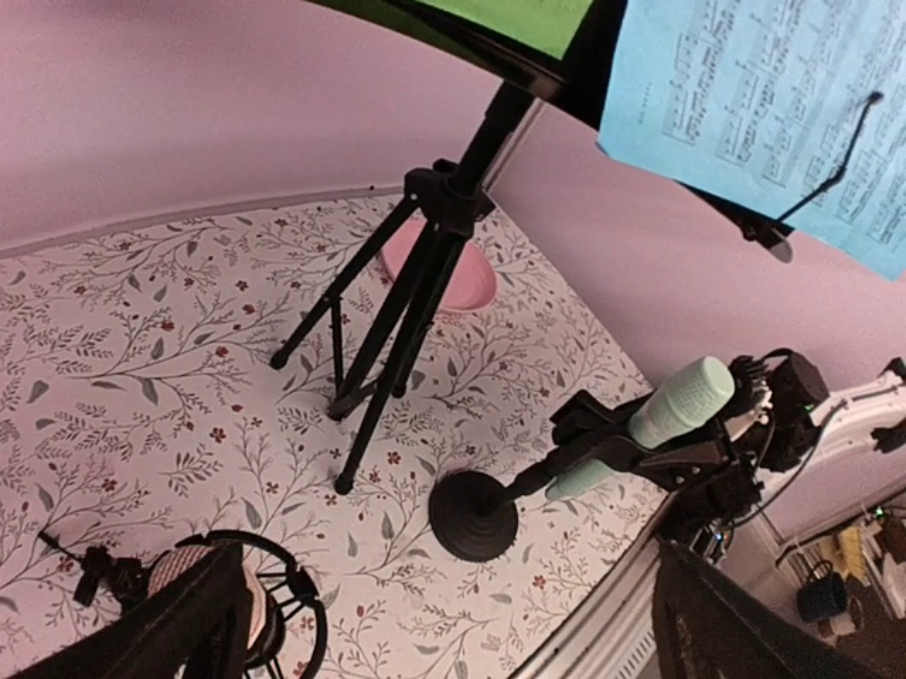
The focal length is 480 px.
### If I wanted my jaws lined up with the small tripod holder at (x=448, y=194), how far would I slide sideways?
left 2 millimeters

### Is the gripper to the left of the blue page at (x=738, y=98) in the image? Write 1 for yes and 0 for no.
1

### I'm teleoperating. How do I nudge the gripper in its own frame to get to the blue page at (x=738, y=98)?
right 150 millimeters, up 112 millimeters and forward 173 millimeters

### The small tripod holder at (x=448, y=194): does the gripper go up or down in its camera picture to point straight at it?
up

